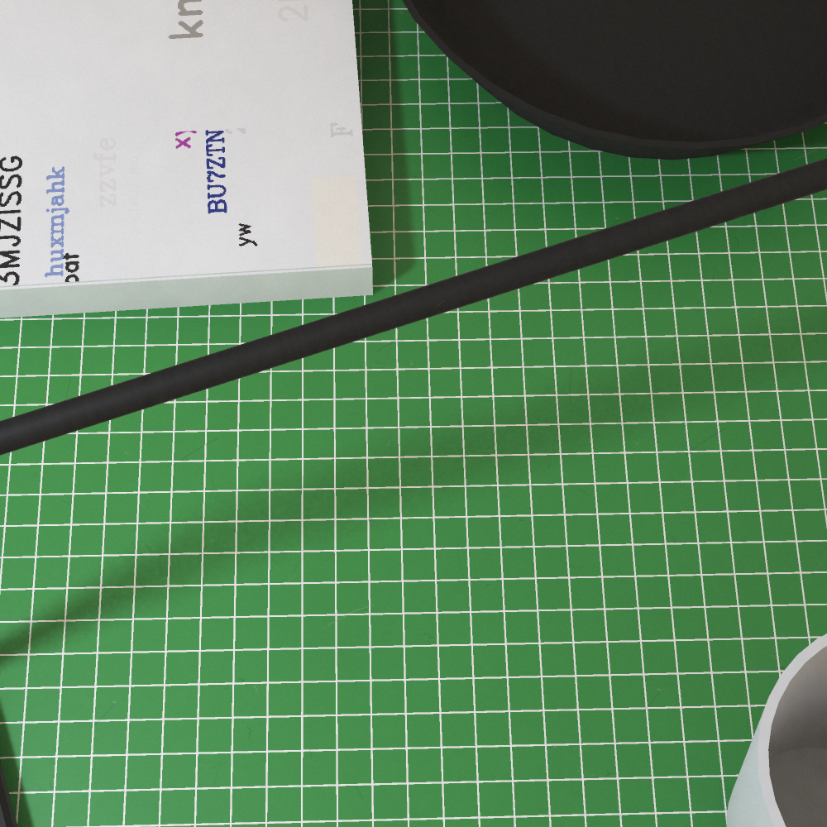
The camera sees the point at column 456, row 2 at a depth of 66.2 centimeters.
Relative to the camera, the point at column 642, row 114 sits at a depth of 64.1 centimeters.
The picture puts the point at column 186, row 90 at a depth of 62.0 centimeters.
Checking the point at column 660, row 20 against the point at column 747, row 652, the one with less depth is the point at column 747, row 652.
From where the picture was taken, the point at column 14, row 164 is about 60.5 centimeters away.
